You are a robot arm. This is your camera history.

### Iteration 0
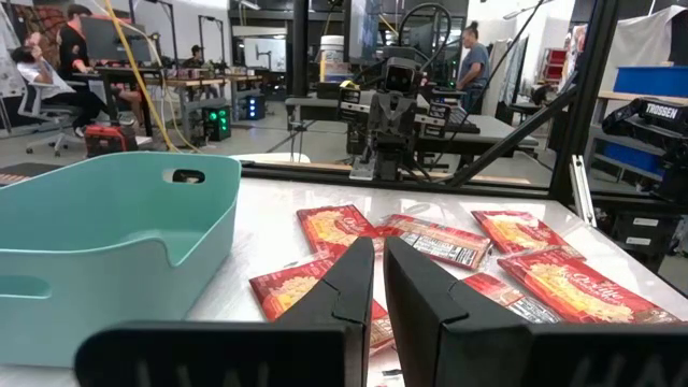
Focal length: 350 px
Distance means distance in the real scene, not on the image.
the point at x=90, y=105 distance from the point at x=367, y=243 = 487.1 cm.
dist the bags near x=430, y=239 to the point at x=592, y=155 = 343.7 cm.

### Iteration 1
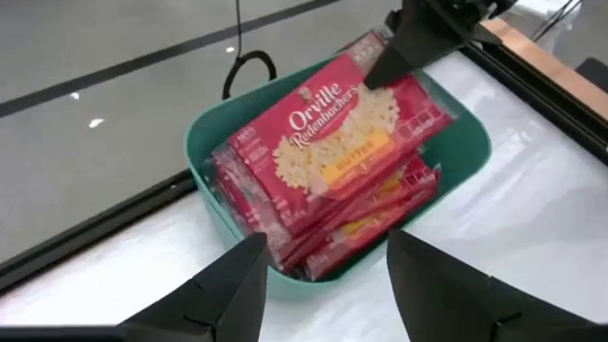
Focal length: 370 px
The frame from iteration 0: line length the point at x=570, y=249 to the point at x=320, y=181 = 47.4 cm.
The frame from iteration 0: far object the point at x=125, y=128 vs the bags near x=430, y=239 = The point at x=125, y=128.
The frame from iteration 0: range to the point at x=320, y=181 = 76.1 cm.
